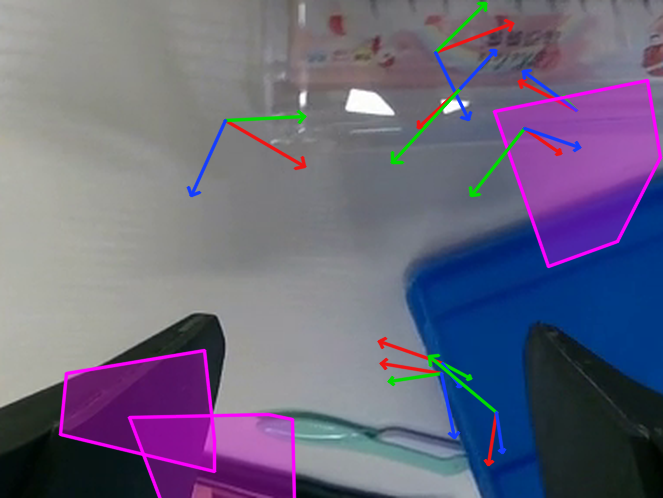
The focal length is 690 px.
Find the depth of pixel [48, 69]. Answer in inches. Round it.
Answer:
approximately 6 inches
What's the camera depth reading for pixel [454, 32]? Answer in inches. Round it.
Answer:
approximately 6 inches
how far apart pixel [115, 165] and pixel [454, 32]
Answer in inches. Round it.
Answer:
approximately 3 inches
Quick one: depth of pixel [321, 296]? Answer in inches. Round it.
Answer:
approximately 8 inches
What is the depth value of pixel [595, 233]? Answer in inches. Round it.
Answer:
approximately 7 inches
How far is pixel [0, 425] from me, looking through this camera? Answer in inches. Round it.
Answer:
approximately 4 inches
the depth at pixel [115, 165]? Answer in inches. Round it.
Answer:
approximately 6 inches
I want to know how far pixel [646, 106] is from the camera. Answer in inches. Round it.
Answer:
approximately 7 inches
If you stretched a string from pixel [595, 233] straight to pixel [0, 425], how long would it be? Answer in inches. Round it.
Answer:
approximately 6 inches
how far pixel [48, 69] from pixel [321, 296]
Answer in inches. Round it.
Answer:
approximately 4 inches
